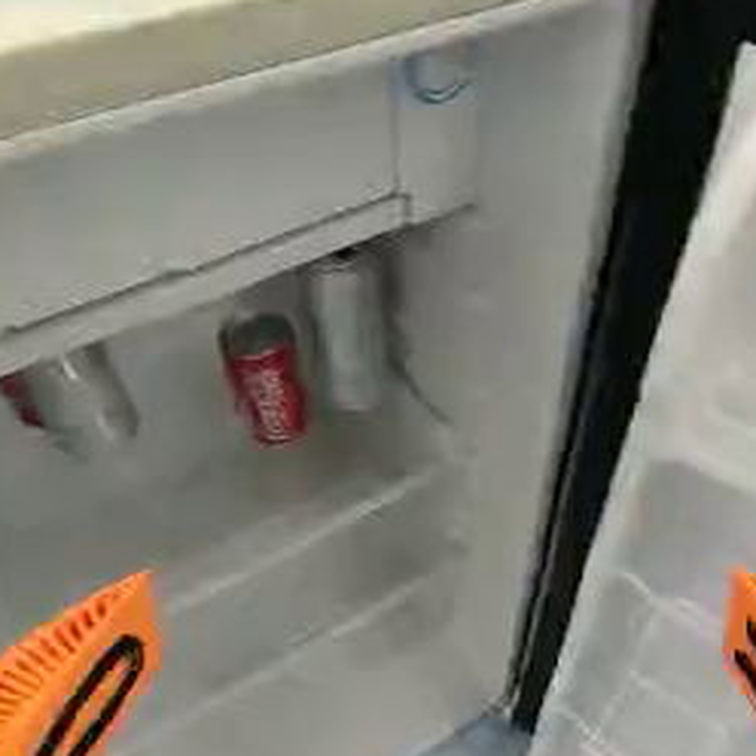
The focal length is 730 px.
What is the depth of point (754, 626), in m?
0.17
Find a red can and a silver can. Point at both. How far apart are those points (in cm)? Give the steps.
Red can: at (260, 373), depth ≈ 54.6 cm
Silver can: at (349, 330), depth ≈ 55.7 cm
Difference in the image plane ≈ 7.3 cm
Depth difference = 55.7 − 54.6 = 1.1 cm
Distance = √(difference in the image plane² + depth difference²) = √(7.3² + 1.1²) = 7.4 cm
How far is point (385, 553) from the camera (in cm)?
69.4
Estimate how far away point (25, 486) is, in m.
0.70
